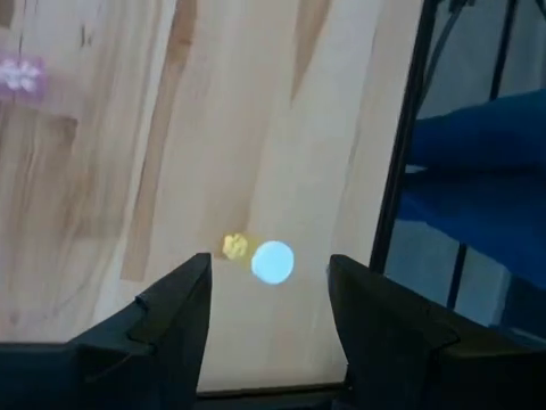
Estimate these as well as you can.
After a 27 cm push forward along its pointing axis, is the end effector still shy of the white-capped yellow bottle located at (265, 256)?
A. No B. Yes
A.
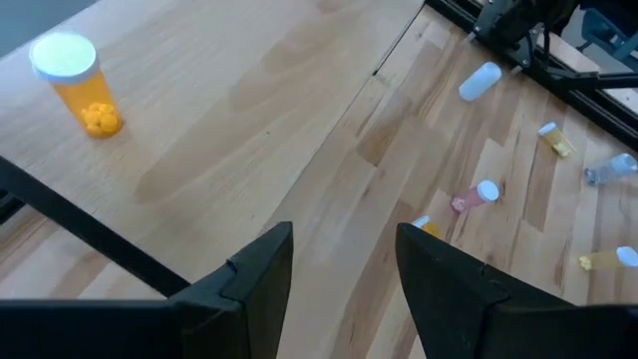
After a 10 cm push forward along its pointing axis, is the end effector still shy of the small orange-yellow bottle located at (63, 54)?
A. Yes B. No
B.
